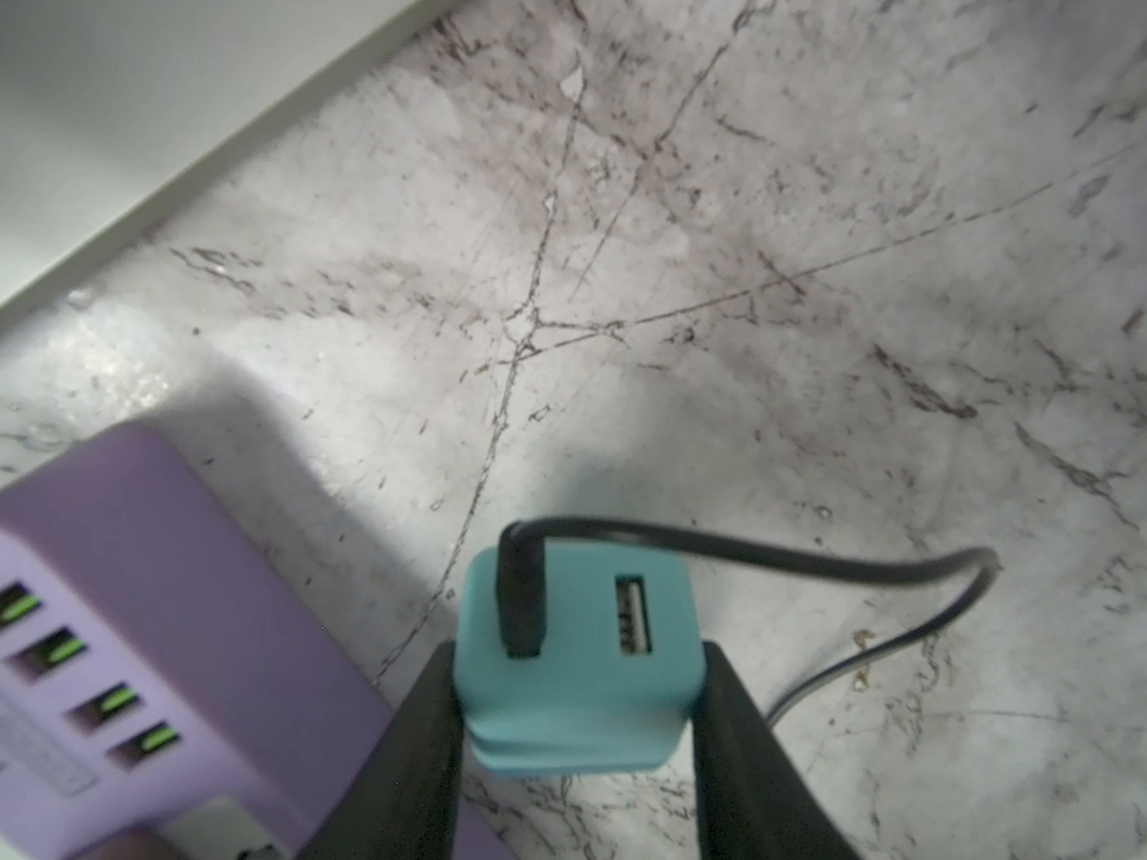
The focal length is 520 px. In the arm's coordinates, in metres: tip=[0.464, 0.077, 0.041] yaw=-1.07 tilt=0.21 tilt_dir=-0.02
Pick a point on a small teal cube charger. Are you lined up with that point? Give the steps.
Small teal cube charger: at (579, 655)
Where the gripper would land: (583, 679)
Error right in the picture ≈ -0.002 m
Error up in the picture ≈ 0.013 m
Picture right, in the arm's axes = (cos(yaw), sin(yaw)) = (cos(-1.07), sin(-1.07)) = (0.480, -0.877)
Picture up, in the arm's axes = (-sin(yaw), cos(yaw)) = (0.877, 0.480)
Move = error right * picture right + error up * picture up = -0.002 * (0.480, -0.877) + 0.013 * (0.877, 0.480) = (0.010, 0.008) m
Target = tip + move = (0.464, 0.077) + (0.010, 0.008) = (0.474, 0.085) m
Length of the move = sqrt(0.010^2 + 0.008^2) = 0.013 m
Lined up (within 0.02 m)? 0.013 < 0.02, so yes
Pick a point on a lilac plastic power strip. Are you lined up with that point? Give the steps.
Lilac plastic power strip: at (94, 614)
Where the gripper would land: (583, 679)
Error right in the picture ≈ -0.075 m
Error up in the picture ≈ 0.021 m
Picture right, in the arm's axes = (cos(yaw), sin(yaw)) = (cos(-1.07), sin(-1.07)) = (0.480, -0.877)
Picture up, in the arm's axes = (-sin(yaw), cos(yaw)) = (0.877, 0.480)
Move = error right * picture right + error up * picture up = -0.075 * (0.480, -0.877) + 0.021 * (0.877, 0.480) = (-0.018, 0.076) m
Target = tip + move = (0.464, 0.077) + (-0.018, 0.076) = (0.446, 0.153) m
Length of the move = sqrt((-0.018)^2 + 0.076^2) = 0.078 m
Lined up (within 0.02 m)? 0.078 >= 0.02, so no
